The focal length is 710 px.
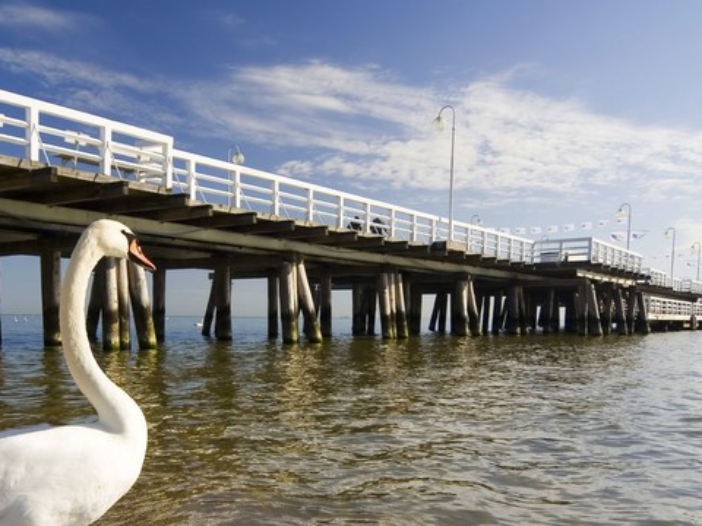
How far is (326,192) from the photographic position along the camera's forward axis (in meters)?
22.1

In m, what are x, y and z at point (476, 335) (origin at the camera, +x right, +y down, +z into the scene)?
(6.33, 3.70, 37.06)

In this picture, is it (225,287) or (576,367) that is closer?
(576,367)

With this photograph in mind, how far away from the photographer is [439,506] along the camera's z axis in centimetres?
555

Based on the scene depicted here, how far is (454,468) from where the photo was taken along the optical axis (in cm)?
676

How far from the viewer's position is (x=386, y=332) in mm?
28982

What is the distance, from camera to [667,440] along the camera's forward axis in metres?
8.82

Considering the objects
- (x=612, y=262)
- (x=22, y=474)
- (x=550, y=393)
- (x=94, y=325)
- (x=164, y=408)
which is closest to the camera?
(x=22, y=474)

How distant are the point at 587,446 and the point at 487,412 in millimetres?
2183

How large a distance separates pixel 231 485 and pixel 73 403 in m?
4.54

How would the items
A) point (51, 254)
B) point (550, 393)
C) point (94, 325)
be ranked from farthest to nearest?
point (94, 325)
point (51, 254)
point (550, 393)

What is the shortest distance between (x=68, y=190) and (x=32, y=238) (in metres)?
4.51

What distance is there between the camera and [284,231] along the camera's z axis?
2145 centimetres

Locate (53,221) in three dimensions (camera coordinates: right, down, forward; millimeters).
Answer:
(-7175, -1006, 16667)

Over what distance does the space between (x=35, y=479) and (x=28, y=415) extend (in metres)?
6.01

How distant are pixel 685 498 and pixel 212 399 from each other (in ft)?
20.8

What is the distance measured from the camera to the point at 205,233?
2090 cm

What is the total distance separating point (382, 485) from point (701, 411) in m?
7.46

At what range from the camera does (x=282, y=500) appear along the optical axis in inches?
213

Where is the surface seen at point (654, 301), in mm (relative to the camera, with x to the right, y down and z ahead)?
(22389, 2876, 54915)

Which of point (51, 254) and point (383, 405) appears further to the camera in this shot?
point (51, 254)

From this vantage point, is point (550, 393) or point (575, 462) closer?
point (575, 462)

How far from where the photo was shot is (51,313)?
18.8 metres
